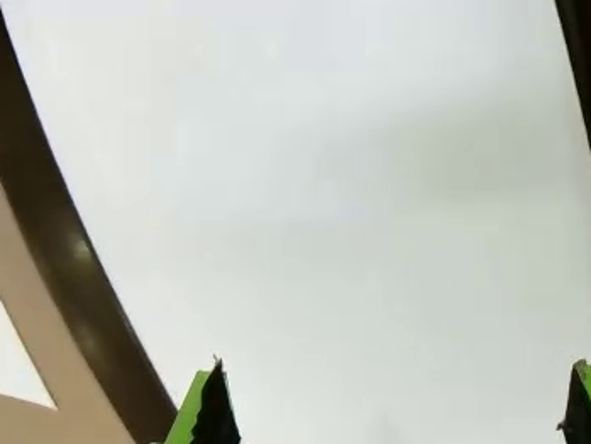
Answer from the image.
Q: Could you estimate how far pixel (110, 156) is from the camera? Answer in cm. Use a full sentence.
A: The camera sees pixel (110, 156) at a depth of 27.5 centimeters.
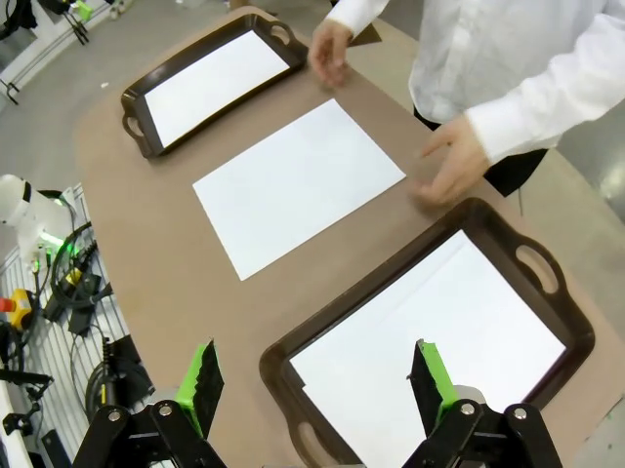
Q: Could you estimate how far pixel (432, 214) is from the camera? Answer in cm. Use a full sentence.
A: The camera sees pixel (432, 214) at a depth of 49.6 centimeters.
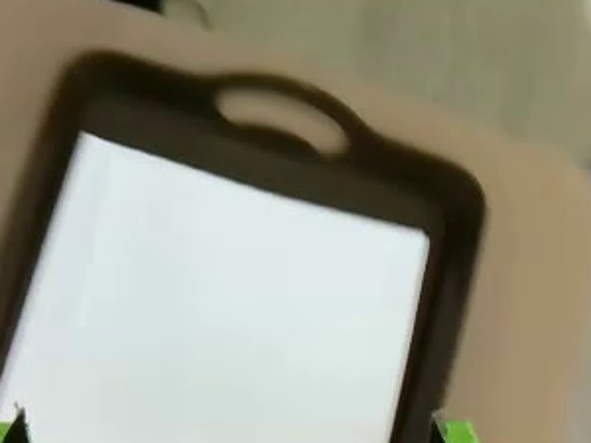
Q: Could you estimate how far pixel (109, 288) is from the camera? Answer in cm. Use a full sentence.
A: The camera sees pixel (109, 288) at a depth of 42.5 centimeters.
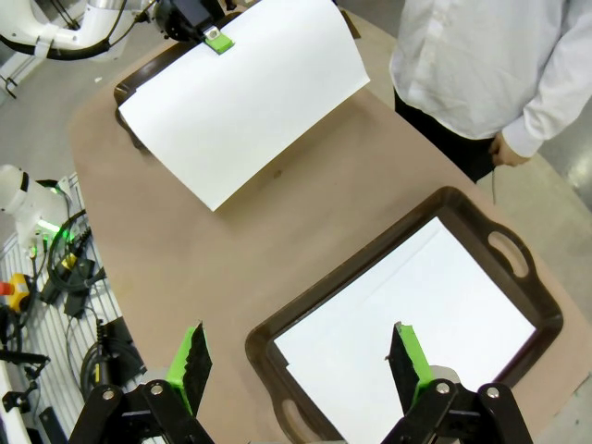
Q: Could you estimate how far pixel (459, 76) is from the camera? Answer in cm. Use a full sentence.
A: The camera sees pixel (459, 76) at a depth of 52.0 centimeters.
